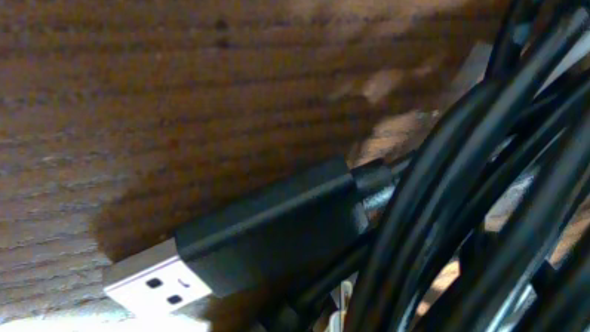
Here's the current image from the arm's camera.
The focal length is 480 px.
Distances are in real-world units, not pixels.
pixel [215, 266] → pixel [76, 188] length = 2 cm.
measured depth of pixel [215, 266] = 8 cm.
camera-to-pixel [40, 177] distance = 6 cm.
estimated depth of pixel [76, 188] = 7 cm.
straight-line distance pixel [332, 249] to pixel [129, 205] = 3 cm.
